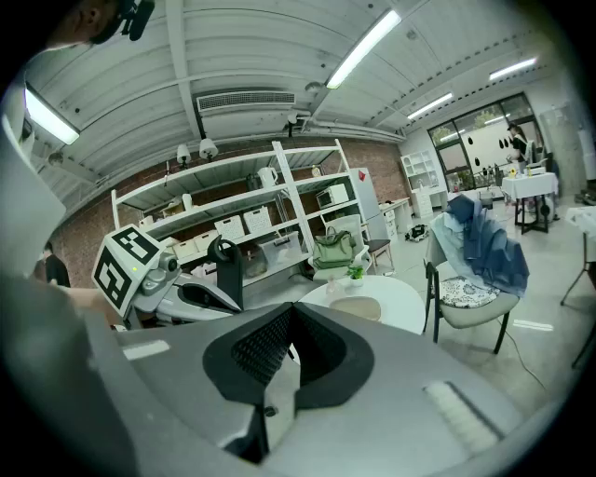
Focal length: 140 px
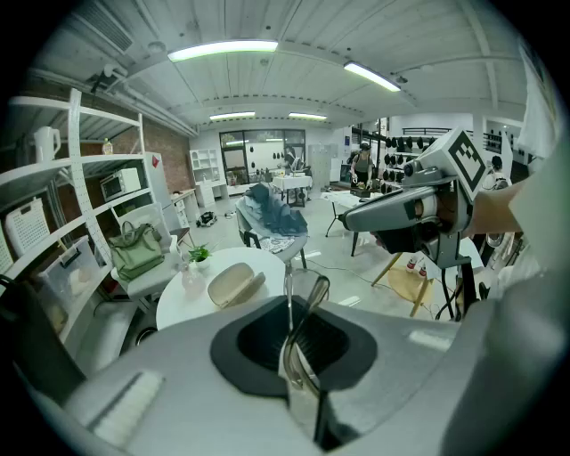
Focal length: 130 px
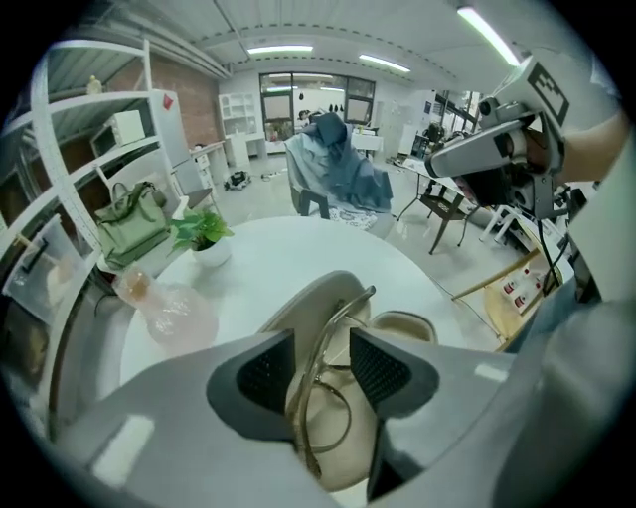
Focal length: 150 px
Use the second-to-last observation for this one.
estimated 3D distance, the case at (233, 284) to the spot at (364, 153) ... 3.00 m
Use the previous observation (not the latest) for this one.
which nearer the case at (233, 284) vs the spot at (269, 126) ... the case at (233, 284)
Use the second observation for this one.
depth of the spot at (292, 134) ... 4.60 m
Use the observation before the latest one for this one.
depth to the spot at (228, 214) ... 2.98 m
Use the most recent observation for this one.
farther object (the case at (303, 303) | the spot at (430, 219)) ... the spot at (430, 219)
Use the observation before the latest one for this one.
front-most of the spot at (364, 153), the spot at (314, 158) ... the spot at (364, 153)
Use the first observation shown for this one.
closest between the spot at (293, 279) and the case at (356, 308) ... the case at (356, 308)
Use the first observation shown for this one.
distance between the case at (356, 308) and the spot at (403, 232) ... 3.17 m
